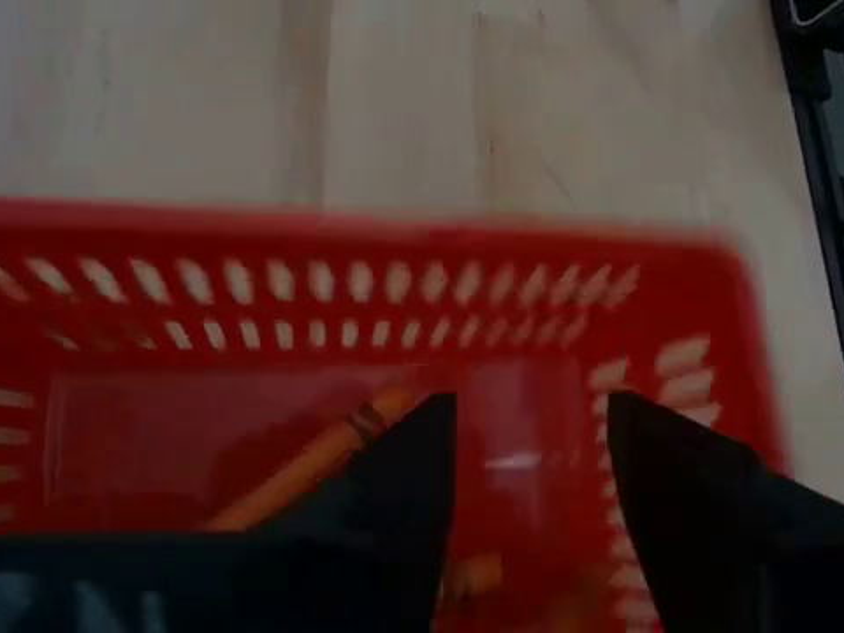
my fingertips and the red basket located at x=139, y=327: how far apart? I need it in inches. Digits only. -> 3.3
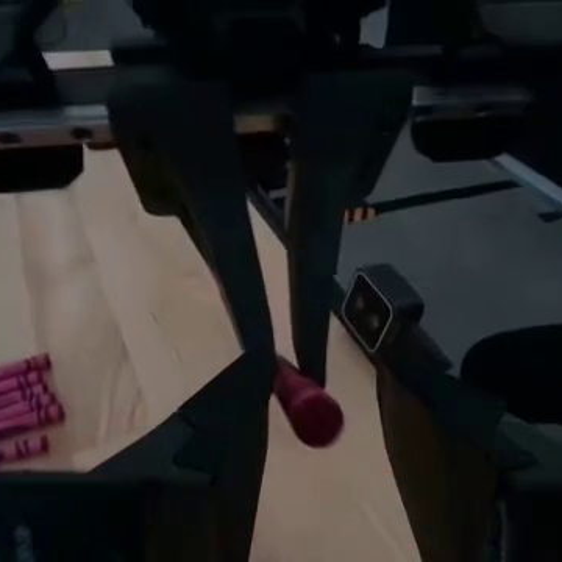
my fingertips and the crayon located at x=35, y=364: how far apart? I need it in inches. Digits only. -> 10.4
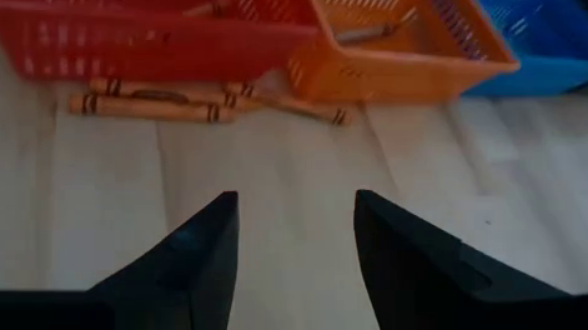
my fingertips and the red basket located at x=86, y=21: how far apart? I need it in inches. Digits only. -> 4.5
